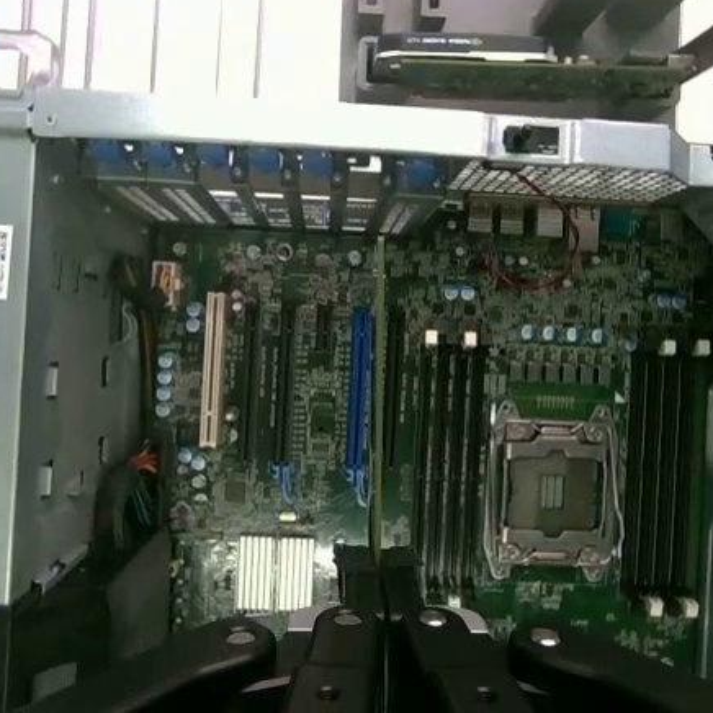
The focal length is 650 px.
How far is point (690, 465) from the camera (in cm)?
37.5
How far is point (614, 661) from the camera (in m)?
0.094
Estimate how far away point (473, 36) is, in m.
0.315
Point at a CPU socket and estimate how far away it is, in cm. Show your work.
Location: (551, 493)
Endpoints: (551, 421), (551, 565)
Size in pixels = 565 - 421 = 144 px
Actual size ~ 8.3 cm
Depth = focal length * actual size / size in pixels = 650 * 8.3 / 144 = 37.5 cm
